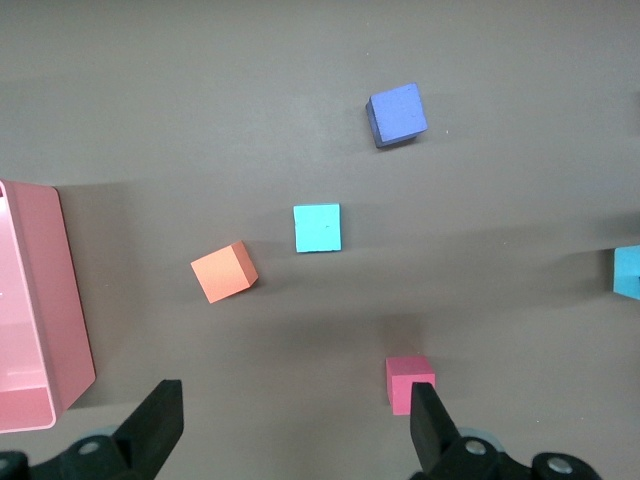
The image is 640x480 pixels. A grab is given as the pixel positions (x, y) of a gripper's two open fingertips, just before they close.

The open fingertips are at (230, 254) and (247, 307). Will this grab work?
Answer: No

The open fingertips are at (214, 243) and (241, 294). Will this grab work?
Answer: Yes

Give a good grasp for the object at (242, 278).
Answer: [[208, 242], [243, 297]]

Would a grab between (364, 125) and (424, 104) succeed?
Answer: Yes

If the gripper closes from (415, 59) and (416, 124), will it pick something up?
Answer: No

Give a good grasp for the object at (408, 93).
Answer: [[393, 85], [399, 148]]

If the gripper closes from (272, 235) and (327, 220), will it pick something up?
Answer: No

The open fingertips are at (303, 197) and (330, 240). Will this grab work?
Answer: No

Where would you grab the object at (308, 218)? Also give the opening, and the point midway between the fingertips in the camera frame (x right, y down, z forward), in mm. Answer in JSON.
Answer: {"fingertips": [[290, 227], [347, 225]], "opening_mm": 76, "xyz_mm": [-6, -24, 522]}

